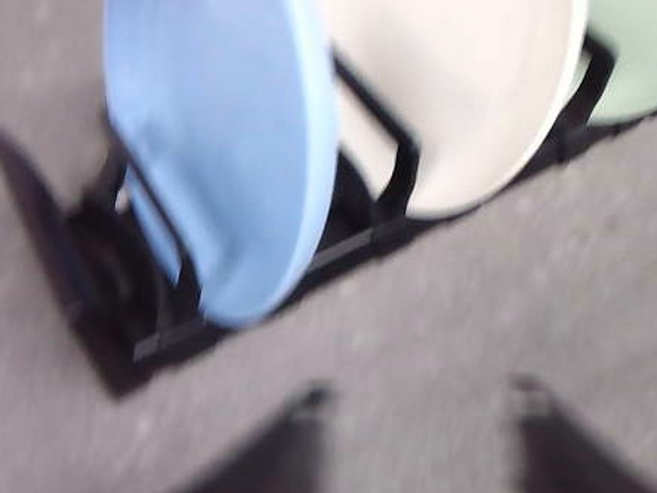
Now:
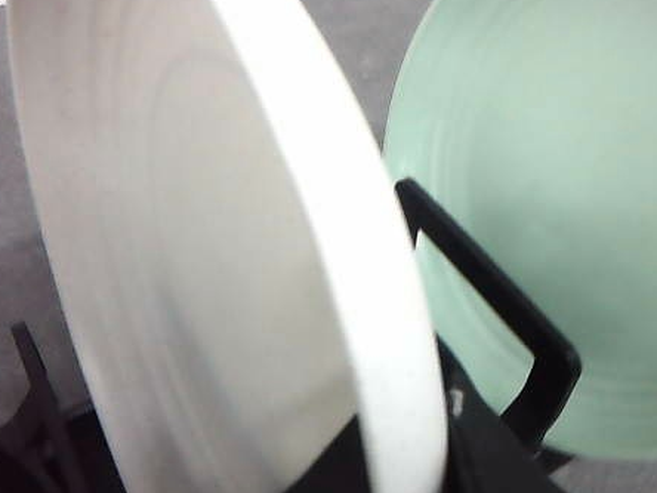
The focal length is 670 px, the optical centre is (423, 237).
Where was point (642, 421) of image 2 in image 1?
[646, 97]
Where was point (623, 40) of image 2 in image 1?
out of view
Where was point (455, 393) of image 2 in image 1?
on the gripper
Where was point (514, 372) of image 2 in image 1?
[569, 87]
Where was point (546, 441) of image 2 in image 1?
[590, 120]
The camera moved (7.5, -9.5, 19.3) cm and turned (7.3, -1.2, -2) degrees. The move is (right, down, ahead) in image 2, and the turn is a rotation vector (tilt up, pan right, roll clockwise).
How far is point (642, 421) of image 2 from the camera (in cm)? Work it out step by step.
Same point in image 1: (646, 97)
Lens distortion: small
With the camera's turn undone = (646, 97) rotated by (-7.3, 1.2, 2) degrees = (661, 192)
Parallax in y = 192 - 421 = -229 px
Pixels from centre = 192 - 237 = -45 px
Depth = (focal length * move down - pixels from centre * move ahead) / parallax = (670 * (-9.5) - (-45) * 19.3) / (-229) = (-6365 - (-868.5)) / (-229) = -5496.5 / (-229) = 24.0 cm
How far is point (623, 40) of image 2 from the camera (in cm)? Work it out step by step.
Same point in image 1: out of view, so can't triangulate
Depth ~ 25.9 cm
